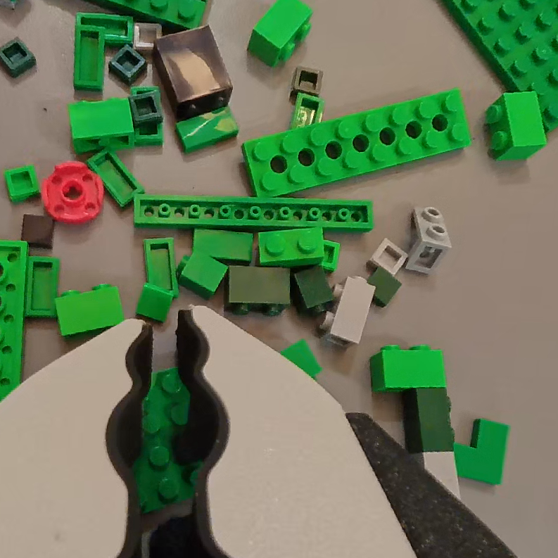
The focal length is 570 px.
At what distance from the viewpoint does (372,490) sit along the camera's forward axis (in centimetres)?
8.1

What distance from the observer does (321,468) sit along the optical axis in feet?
0.274

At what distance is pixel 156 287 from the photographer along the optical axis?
0.142 metres

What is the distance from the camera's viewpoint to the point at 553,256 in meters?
0.181

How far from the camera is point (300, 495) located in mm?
78

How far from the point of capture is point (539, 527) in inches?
6.13

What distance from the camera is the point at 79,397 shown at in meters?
0.092

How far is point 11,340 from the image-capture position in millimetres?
132
